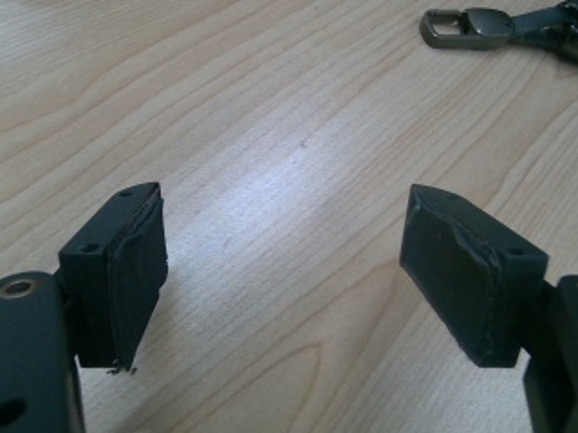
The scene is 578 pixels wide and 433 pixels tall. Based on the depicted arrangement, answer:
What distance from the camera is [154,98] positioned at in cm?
14.7

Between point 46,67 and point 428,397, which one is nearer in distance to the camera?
point 428,397

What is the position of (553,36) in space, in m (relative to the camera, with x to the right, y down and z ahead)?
(0.127, -0.087, 0.197)

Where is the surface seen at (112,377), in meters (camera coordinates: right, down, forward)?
(-0.047, 0.043, 0.102)

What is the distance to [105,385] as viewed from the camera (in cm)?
10.0

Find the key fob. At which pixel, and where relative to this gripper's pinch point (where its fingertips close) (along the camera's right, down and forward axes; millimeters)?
[530,24], offset (118, -88, 88)

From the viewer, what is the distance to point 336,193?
0.465 feet

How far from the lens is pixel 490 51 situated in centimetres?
19.7

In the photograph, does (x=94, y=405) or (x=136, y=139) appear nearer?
(x=94, y=405)

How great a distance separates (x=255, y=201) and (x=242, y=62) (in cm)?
6.7

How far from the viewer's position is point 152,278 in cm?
9.0

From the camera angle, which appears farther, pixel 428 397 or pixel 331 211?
pixel 331 211

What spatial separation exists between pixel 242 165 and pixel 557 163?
0.130 metres

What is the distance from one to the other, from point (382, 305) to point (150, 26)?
14.6 centimetres

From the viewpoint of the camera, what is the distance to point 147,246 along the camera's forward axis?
8.6 centimetres

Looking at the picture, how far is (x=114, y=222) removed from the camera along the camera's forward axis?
77 millimetres

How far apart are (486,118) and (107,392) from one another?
176 mm

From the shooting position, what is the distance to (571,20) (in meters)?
0.193
